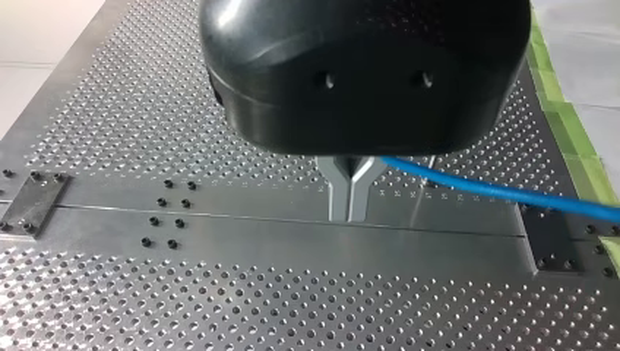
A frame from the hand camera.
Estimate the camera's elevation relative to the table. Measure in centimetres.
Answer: 43.9 cm
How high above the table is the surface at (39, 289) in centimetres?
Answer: 0.0 cm
